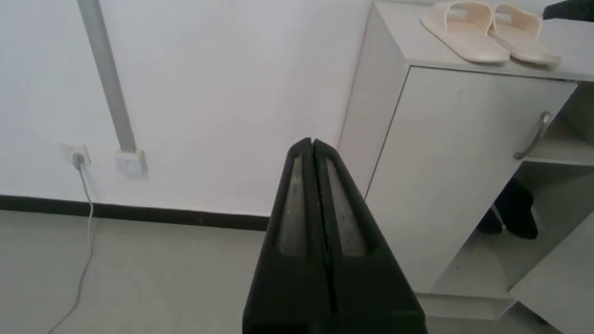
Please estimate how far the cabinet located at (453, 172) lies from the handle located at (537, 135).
Measured point to point, the cabinet located at (453, 172) and the handle located at (537, 135) are 12.8 cm apart.

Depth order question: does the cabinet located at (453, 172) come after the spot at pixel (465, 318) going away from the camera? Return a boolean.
False

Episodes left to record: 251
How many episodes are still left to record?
There are 251 episodes left to record.

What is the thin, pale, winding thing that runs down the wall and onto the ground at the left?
It is a white power cord plugged into a wall outlet.

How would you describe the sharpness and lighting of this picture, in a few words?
Slightly soft, with dim, even lighting

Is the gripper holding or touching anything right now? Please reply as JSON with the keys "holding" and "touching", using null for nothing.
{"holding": null, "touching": null}

